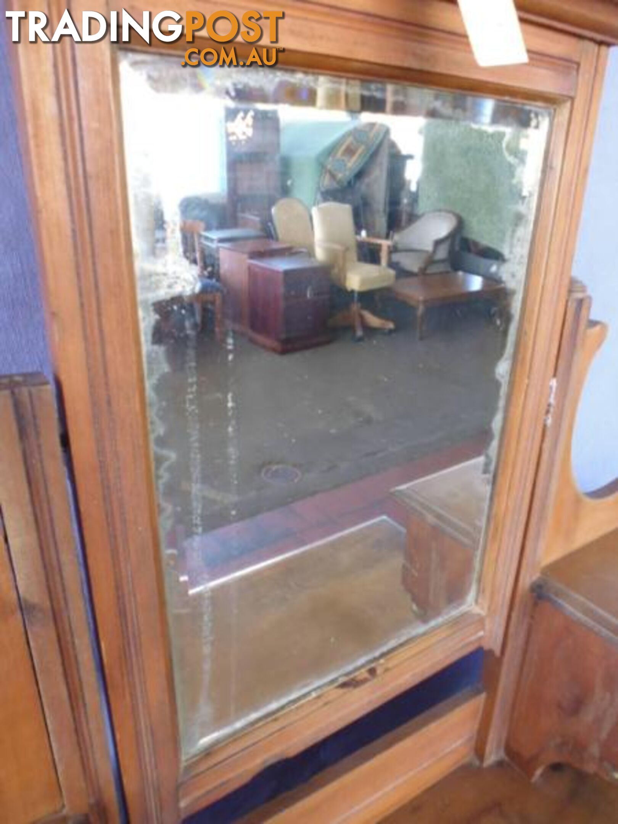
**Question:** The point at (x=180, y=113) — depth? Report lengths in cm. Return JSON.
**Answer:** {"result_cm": 80.9}

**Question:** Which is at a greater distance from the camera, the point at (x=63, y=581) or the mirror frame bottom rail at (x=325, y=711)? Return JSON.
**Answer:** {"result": "mirror frame bottom rail at (x=325, y=711)"}

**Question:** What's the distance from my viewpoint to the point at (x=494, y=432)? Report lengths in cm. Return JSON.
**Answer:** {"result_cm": 114.1}

